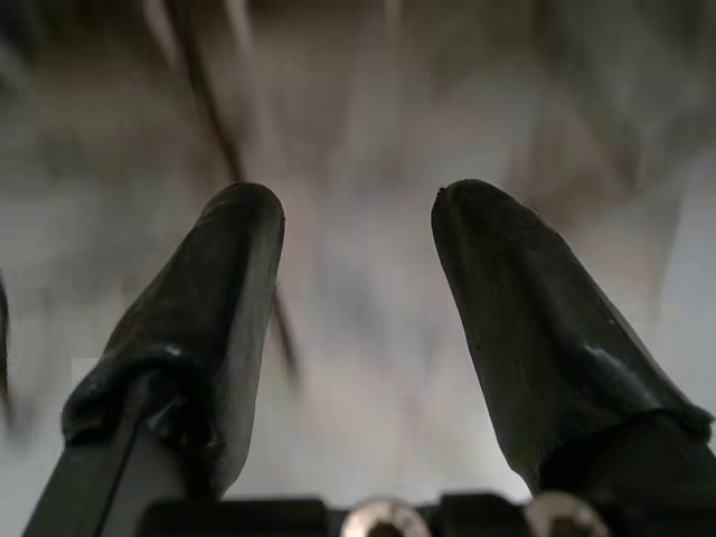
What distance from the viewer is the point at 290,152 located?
85.1 centimetres

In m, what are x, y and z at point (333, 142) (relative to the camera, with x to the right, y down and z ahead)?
(-0.045, -0.230, 0.854)

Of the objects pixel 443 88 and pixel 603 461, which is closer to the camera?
pixel 603 461

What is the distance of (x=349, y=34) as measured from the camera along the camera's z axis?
0.83m

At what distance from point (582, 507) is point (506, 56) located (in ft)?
3.05

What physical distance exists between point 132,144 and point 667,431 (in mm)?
935

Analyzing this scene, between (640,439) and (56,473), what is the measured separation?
3.37 inches

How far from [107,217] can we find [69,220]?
0.07 meters

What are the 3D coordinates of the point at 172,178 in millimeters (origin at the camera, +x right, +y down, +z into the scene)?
(-347, -162, 846)

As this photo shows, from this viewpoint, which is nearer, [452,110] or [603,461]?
[603,461]

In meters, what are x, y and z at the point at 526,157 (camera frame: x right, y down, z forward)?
(0.318, -0.203, 0.850)

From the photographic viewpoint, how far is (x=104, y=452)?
6.6 cm

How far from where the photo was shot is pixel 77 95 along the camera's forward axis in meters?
0.82

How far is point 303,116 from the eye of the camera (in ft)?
2.78

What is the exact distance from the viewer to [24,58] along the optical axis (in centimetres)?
80.2

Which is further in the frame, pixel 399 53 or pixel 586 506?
pixel 399 53

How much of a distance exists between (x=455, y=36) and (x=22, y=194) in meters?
0.85

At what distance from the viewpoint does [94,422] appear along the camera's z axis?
68 mm

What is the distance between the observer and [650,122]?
0.83m

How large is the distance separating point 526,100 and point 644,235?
1.077 ft

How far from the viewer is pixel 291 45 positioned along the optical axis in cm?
82.6
